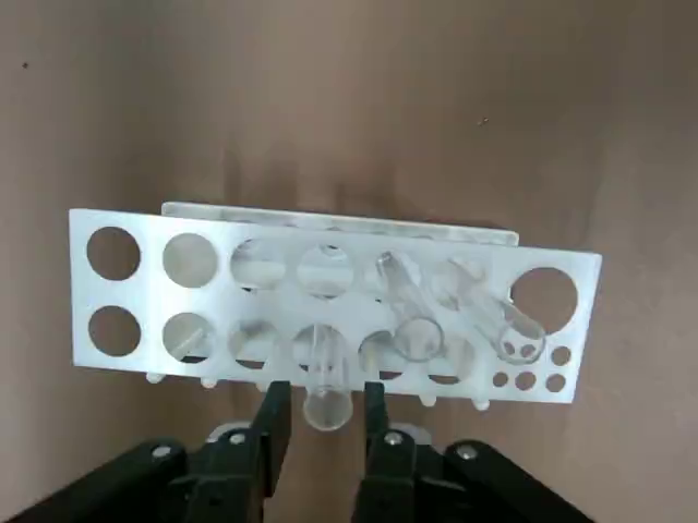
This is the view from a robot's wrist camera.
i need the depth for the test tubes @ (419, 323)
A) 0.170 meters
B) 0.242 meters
A
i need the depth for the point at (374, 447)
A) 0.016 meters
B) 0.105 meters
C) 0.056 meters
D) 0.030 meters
B
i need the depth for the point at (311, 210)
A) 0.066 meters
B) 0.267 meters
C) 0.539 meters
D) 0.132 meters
B
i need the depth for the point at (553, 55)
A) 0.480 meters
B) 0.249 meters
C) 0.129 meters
B
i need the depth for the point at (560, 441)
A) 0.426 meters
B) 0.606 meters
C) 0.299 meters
C
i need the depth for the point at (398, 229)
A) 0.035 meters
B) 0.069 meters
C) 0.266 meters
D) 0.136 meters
C
